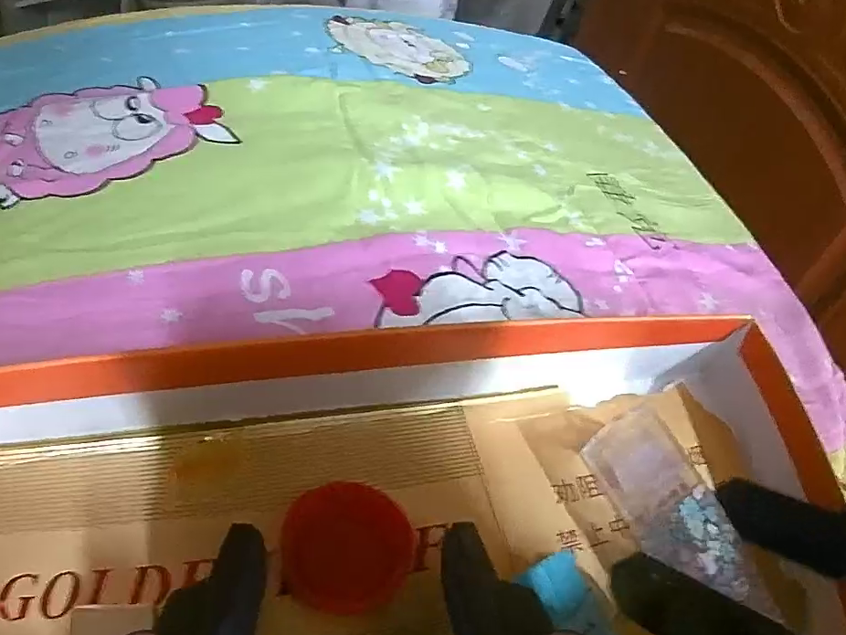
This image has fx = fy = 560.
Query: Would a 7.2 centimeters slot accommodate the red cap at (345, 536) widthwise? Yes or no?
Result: Yes
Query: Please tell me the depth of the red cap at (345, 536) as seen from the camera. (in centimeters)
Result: 12.5 centimeters
